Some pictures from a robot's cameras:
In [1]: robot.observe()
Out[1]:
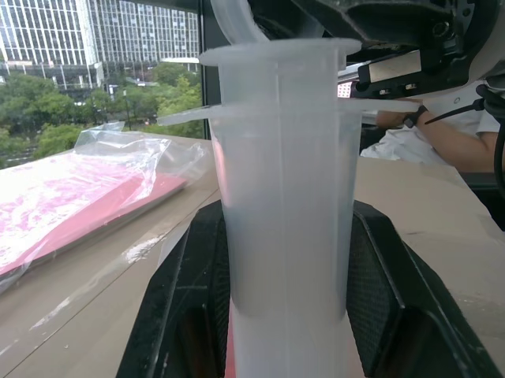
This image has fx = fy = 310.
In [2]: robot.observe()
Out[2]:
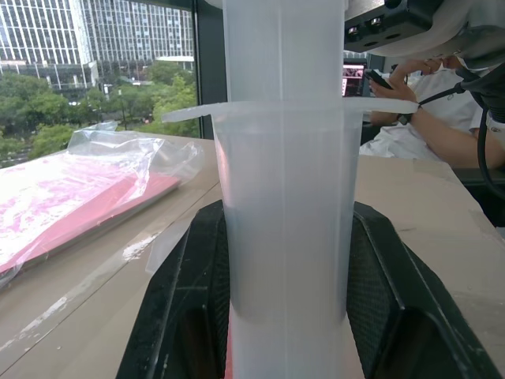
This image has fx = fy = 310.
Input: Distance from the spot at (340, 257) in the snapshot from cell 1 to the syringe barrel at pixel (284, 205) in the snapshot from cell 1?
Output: 2.0 cm
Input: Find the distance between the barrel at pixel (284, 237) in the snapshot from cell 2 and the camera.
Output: 7.4 cm
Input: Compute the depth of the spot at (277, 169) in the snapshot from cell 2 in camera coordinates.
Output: 7.0 cm
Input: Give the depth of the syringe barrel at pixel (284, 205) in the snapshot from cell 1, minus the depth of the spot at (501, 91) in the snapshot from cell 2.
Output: -14.4 cm
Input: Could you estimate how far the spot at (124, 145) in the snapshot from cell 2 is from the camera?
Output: 50.3 cm
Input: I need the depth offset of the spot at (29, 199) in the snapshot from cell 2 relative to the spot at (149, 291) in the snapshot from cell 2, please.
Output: 29.2 cm
